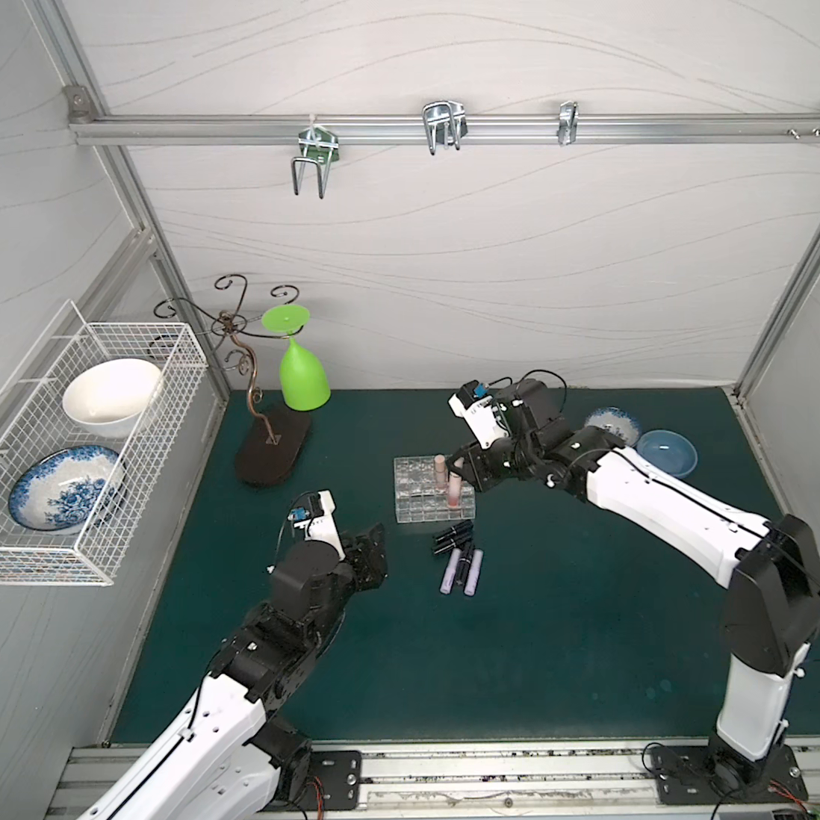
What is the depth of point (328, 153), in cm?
80.3
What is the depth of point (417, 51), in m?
0.776
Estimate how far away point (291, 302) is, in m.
0.915
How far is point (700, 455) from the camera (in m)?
1.073
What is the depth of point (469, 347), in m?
1.196
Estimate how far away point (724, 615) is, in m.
0.512
